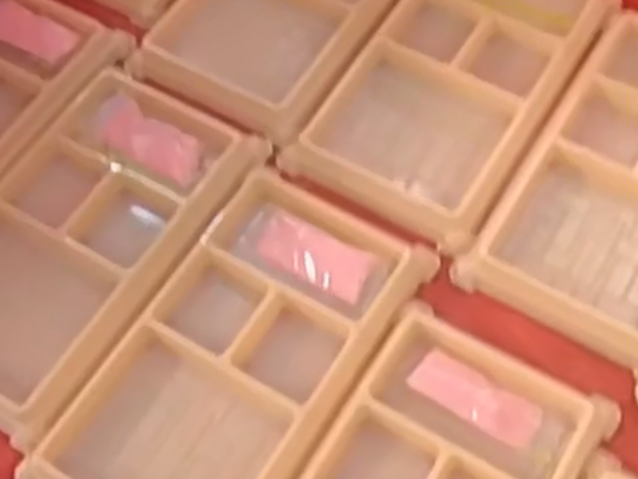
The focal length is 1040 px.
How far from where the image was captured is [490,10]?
413 mm

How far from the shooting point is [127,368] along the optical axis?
1.166ft

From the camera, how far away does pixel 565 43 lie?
0.397 metres

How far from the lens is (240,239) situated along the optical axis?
0.374 metres

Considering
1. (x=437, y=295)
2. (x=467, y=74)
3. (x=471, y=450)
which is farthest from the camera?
(x=467, y=74)

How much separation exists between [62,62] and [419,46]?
0.141 meters

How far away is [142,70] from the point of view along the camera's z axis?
416mm

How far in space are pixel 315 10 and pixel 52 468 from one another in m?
0.201

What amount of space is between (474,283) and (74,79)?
0.570 feet

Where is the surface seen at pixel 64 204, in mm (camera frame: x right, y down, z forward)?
(-92, -13, 382)

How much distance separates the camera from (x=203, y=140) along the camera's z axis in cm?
39.6

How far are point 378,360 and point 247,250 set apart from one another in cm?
6.3

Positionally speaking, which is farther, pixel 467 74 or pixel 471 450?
pixel 467 74

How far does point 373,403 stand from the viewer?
1.123 ft

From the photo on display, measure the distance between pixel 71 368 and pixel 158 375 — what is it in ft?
0.093

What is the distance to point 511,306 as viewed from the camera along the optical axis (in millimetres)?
361

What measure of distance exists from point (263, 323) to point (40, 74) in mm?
142

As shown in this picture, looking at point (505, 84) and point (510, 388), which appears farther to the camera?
point (505, 84)

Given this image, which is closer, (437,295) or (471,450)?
(471,450)

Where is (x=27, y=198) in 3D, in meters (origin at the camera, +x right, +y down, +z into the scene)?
(-0.107, -0.015, 0.385)

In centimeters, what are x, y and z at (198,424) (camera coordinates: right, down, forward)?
(-4.0, 6.1, 35.1)

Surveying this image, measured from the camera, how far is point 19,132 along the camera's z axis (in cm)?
39.4

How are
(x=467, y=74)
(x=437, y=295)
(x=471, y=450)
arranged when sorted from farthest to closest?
(x=467, y=74) → (x=437, y=295) → (x=471, y=450)
